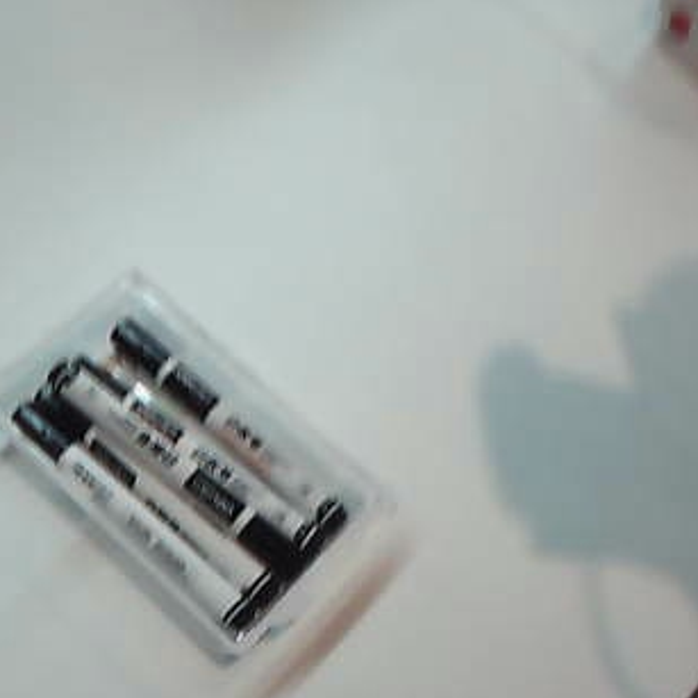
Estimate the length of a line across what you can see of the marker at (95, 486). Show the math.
True size ≈ 13.8 cm
Opposite edges: (14, 416), (242, 615)
Size in the image = √((242 - 14)² + (615 - 416)²) = 303 px
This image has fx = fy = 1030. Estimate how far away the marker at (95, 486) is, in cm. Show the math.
Depth = focal length × true size / size in the image = 1030 × 13.8 / 303 = 46.9 cm
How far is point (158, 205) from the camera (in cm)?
55.2
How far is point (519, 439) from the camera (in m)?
0.516
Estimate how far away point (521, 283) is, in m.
0.561
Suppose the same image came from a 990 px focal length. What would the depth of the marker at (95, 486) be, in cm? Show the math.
Depth = focal length × true size / size in the image = 990 × 13.8 / 303 = 45.1 cm
